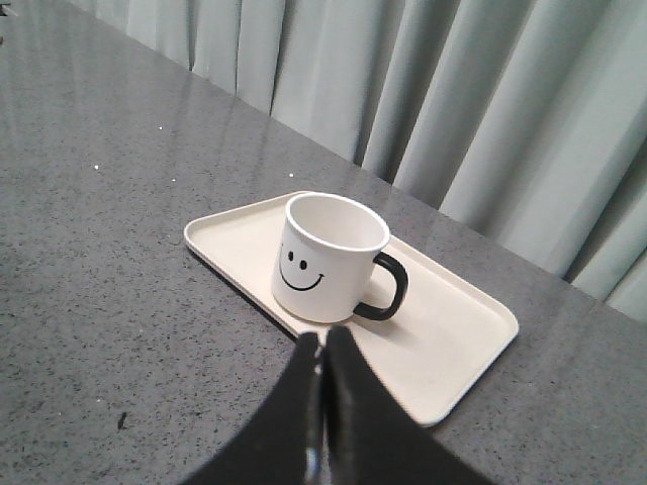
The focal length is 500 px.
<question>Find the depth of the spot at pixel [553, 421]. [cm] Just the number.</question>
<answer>41.2</answer>
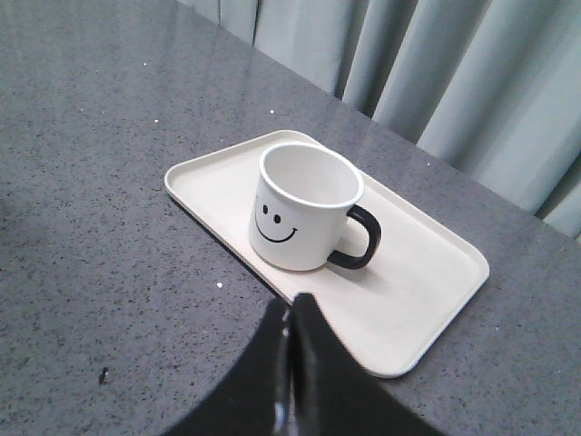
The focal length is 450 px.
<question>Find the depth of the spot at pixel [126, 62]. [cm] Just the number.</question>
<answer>65.4</answer>
